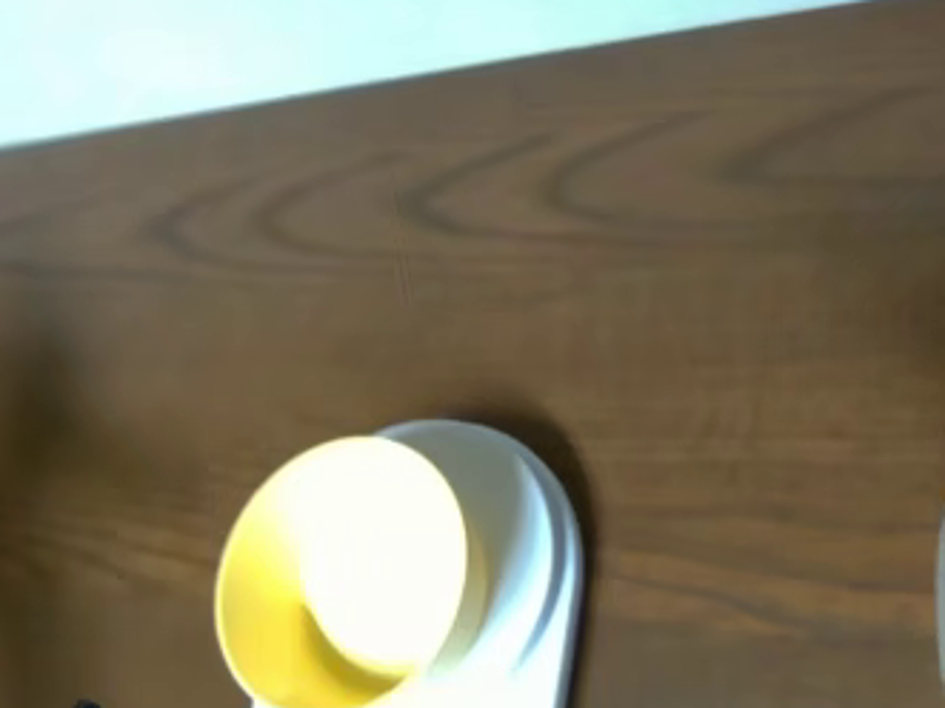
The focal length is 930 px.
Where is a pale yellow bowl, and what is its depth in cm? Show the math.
Pixel: (349, 600)
Edges: (218, 631), (464, 522)
Size in pixels = sqrt((464 - 218)^2 + (631 - 522)^2) = 269 px
Actual size ≈ 11.4 cm
Depth = focal length * actual size / size in pixels = 930 * 11.4 / 269 = 39.4 cm
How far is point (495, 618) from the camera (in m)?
0.400
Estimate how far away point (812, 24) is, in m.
0.511
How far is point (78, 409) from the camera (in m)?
0.597
